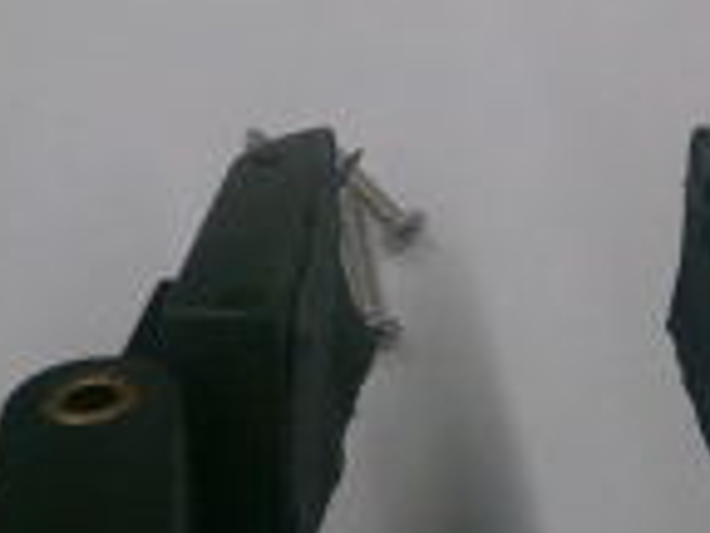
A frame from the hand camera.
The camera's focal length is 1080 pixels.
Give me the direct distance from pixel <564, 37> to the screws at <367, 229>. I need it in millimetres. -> 48 mm
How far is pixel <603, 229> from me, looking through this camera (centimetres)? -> 15.3 cm
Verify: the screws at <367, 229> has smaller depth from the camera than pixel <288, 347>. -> No
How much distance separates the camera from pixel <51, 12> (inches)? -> 6.9 in
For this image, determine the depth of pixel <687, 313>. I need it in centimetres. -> 9.7 cm
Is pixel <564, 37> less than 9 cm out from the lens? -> No
